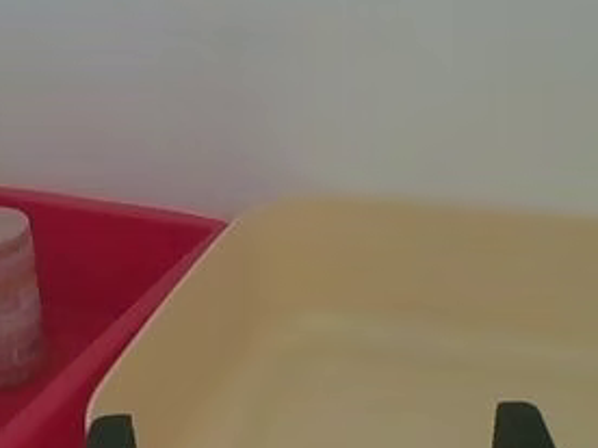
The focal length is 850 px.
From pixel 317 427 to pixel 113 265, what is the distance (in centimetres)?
15.1

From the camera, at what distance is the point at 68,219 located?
473 mm

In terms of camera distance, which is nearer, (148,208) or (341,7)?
(341,7)

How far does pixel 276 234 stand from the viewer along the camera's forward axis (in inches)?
17.99

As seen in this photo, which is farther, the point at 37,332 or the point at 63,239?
the point at 63,239

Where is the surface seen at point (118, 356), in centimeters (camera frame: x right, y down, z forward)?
(-7.3, 5.4, 34.1)

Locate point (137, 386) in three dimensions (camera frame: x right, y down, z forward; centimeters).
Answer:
(-6.2, 6.3, 32.4)

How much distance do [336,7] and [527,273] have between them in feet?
0.556

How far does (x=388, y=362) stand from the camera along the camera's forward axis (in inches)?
17.96

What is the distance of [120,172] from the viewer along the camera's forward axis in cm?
50.1

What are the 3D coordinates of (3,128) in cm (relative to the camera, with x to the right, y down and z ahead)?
(-17.8, -5.7, 51.1)

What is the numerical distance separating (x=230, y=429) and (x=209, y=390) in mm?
21

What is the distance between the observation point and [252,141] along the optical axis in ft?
1.546

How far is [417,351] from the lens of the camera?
0.464 metres

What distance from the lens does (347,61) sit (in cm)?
43.8

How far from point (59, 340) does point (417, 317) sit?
7.77 inches

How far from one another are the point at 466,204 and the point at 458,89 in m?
0.061

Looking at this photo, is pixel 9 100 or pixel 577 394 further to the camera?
pixel 9 100

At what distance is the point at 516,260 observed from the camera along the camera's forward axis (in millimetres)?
449

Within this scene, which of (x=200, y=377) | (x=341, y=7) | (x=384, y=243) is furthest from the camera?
(x=384, y=243)

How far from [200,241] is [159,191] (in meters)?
0.064

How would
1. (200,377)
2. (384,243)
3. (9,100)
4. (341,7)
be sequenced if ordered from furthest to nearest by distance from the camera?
(9,100) → (384,243) → (341,7) → (200,377)

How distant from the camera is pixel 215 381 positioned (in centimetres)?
40.9
